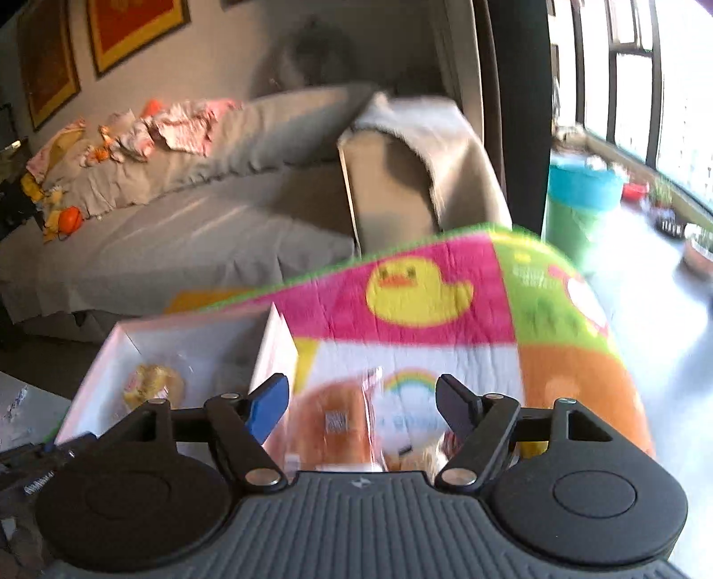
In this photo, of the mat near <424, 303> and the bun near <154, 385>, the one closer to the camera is the bun.
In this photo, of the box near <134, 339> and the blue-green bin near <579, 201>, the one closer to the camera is the box.
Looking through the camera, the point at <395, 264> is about 41.4 centimetres away.
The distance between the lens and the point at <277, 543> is 3.9 centimetres.
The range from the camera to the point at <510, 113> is 79.9 centimetres.
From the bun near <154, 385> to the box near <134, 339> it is 7.4 centimetres.
